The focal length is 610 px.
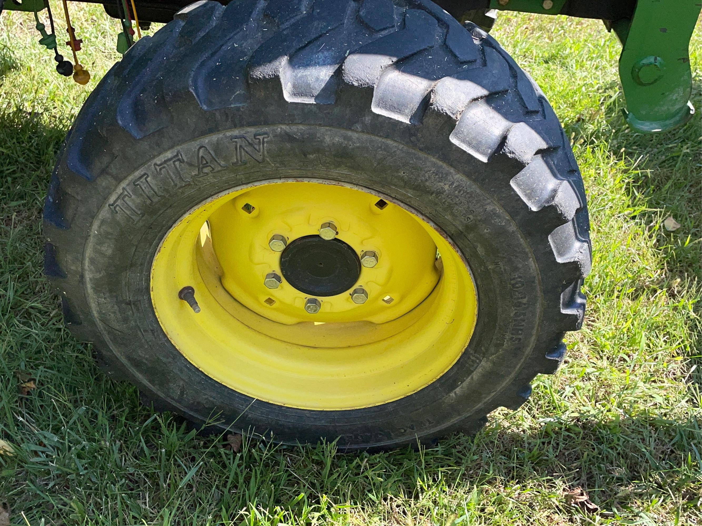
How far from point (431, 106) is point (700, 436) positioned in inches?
68.7

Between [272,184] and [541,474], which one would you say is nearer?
[272,184]

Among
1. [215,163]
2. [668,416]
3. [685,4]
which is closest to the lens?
[215,163]

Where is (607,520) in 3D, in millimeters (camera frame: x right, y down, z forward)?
(847, 853, 2031)

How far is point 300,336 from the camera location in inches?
84.4

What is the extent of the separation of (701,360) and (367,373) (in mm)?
1533

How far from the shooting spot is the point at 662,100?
6.99 ft

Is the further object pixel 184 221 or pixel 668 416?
pixel 668 416

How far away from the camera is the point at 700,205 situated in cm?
326

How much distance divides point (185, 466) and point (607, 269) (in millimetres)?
1999

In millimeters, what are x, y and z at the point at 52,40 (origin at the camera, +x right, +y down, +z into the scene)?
(-1090, -814, 2242)

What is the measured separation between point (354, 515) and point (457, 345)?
66 centimetres

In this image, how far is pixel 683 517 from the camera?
2.09 metres

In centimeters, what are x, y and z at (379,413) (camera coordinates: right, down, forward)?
(9, 49, 199)

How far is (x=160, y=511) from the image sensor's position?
190 cm

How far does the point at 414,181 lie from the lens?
4.87ft

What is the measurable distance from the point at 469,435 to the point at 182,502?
98 cm

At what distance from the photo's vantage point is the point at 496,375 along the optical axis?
1831 millimetres

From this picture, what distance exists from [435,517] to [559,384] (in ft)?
2.70

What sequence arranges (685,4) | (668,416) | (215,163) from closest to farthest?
(215,163) < (685,4) < (668,416)

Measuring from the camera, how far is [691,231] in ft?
10.2

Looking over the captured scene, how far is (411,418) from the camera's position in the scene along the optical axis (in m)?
1.99

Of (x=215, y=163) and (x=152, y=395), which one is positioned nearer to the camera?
(x=215, y=163)
